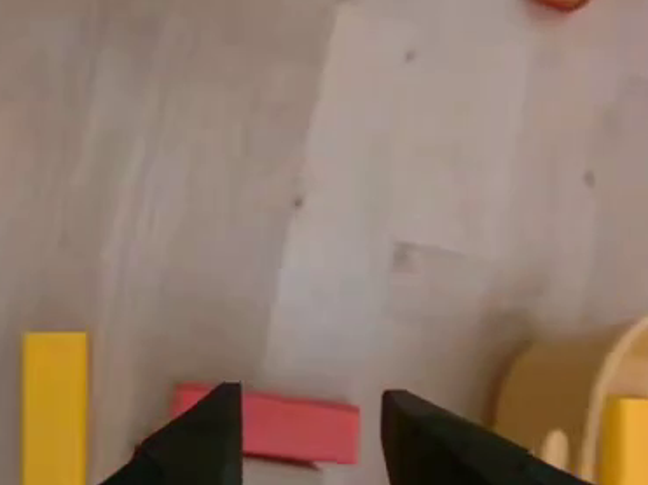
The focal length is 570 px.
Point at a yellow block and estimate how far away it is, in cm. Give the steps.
Pixel: (55, 423)
Edges: (20, 427), (86, 427)
Apparent size = 86 - 20 = 66 px
Actual size ~ 2.5 cm
Distance from the camera = focal length * actual size / apparent size = 570 * 2.5 / 66 = 21.6 cm
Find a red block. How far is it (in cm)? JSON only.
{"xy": [285, 424], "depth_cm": 23.0}
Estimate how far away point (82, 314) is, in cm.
23.2
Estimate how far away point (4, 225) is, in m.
0.229
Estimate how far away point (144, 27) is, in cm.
23.7
